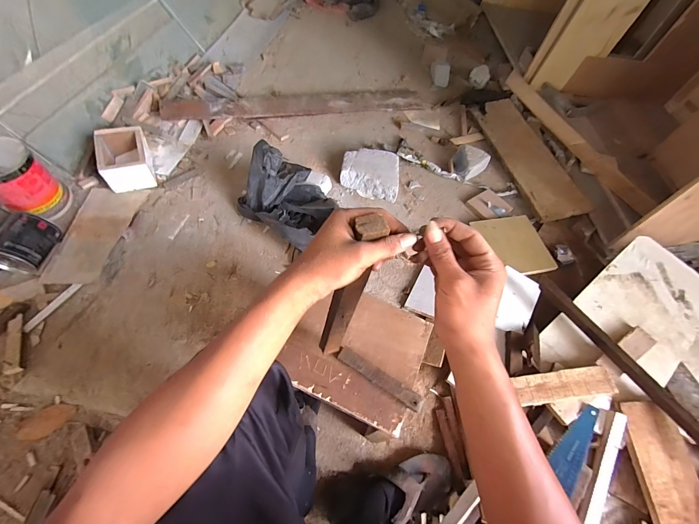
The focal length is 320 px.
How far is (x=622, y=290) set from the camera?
87.4 cm

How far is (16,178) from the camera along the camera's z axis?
2.732 feet

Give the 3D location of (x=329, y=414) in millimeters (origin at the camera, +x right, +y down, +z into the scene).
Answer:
(-46, 350, 730)

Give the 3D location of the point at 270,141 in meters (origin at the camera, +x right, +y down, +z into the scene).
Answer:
(-0.298, -0.456, 1.200)

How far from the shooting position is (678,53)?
136.4cm

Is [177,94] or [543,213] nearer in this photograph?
[543,213]

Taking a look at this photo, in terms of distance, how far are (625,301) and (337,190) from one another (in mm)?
901

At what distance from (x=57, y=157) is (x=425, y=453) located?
4.382ft

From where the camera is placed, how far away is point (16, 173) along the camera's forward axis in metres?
0.828

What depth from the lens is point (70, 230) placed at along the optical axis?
0.886m

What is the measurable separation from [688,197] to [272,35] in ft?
5.853

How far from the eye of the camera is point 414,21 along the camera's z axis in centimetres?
185.3

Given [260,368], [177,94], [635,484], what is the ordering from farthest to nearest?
[177,94] → [635,484] → [260,368]

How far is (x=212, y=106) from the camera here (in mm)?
1201

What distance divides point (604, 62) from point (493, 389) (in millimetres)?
1803

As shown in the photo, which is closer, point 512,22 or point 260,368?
point 260,368

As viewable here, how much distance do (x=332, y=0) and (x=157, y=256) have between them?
184.7 centimetres

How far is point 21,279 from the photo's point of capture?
81.4cm

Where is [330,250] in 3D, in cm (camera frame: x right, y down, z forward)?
(-1.8, -1.1, 30.5)

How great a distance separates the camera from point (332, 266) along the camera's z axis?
11.91 inches

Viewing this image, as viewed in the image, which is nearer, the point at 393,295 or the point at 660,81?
the point at 393,295

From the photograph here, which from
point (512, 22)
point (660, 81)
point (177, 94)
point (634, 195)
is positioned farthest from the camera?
point (512, 22)

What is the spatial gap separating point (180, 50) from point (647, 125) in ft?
7.130
